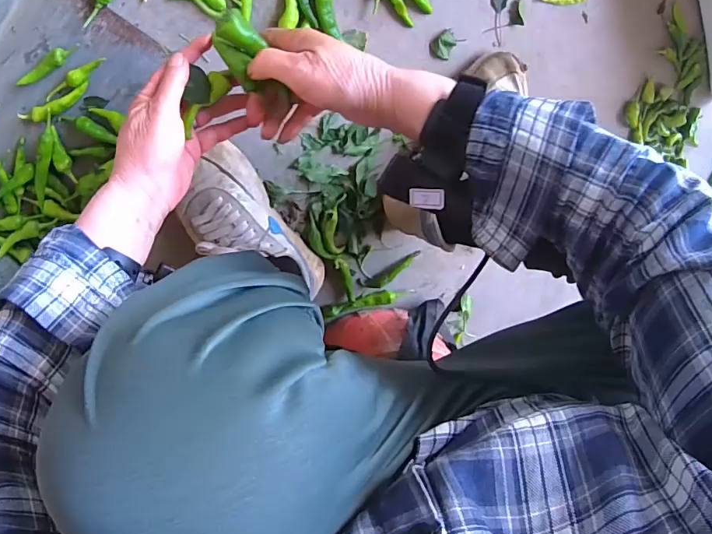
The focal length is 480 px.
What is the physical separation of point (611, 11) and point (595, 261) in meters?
0.463

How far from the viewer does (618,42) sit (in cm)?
55.1

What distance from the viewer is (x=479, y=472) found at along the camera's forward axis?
196 millimetres

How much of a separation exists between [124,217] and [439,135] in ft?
0.726

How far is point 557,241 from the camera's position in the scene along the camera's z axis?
1.002ft

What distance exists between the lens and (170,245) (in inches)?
20.20

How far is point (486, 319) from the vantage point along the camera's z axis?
732 mm

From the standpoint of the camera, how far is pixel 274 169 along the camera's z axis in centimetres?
52.0

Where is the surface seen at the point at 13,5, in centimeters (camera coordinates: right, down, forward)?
(-34.1, -25.9, 33.5)

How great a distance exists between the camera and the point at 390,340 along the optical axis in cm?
60.3

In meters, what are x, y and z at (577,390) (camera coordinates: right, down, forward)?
(0.160, 0.091, 0.310)

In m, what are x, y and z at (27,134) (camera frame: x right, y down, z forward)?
(-0.359, -0.139, 0.418)

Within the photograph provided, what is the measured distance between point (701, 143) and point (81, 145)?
99.1 cm

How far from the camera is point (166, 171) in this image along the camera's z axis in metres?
0.321

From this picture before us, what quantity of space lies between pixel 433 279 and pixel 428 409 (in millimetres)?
378

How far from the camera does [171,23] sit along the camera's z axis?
0.404 metres
